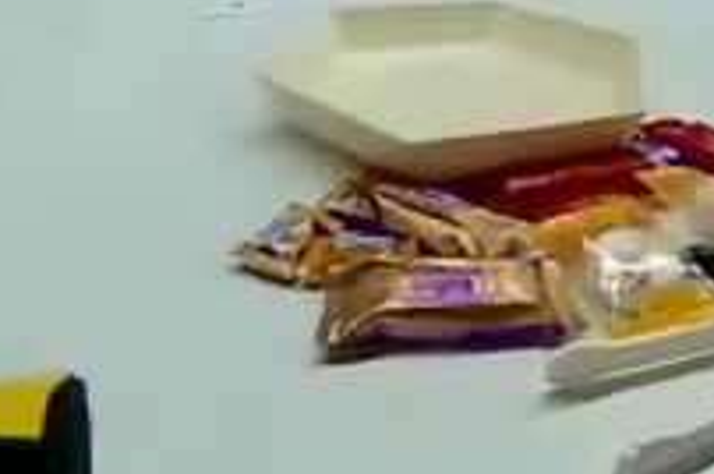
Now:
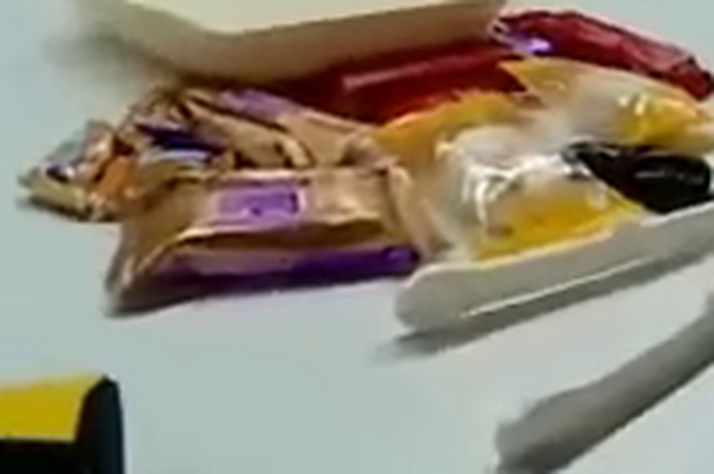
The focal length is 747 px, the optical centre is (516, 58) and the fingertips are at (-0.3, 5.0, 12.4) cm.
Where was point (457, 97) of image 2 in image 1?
[599, 201]
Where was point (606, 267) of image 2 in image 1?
[709, 347]
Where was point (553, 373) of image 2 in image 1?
[656, 426]
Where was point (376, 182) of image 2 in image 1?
[532, 270]
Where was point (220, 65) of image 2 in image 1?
[401, 164]
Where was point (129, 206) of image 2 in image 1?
[331, 280]
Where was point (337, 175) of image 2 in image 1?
[502, 265]
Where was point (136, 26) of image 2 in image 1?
[326, 125]
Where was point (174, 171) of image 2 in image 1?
[370, 254]
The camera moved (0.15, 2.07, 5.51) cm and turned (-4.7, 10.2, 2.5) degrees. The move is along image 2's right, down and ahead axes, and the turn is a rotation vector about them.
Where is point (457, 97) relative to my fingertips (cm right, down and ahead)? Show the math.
Match in image 1: (599, 201)
Lens distortion: too large to triangulate
Depth: about 25.8 cm
Right of the camera = (x - centre x) * depth / focal length = (457 - 516) * 25.8 / 747 = -2.0 cm
Down from the camera = (y - centre y) * depth / focal length = (97 - 58) * 25.8 / 747 = 1.3 cm
From the fingertips = (right, down, depth) - fingertips = (-2.0, 1.3, 25.8) - (-0.3, 5.0, 12.4) = (-1.7, -3.7, 13.4) cm
Would the fingertips close on that exact spot? no
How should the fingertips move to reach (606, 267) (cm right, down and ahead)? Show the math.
Match in image 1: (709, 347)
Lens distortion: too large to triangulate
Depth: about 19.2 cm
Right of the camera: about 2.4 cm
Down from the camera: about 5.5 cm
From the fingertips = (right, down, depth) - fingertips = (2.4, 5.5, 19.2) - (-0.3, 5.0, 12.4) = (2.7, 0.5, 6.8) cm
Would the fingertips close on that exact spot? no
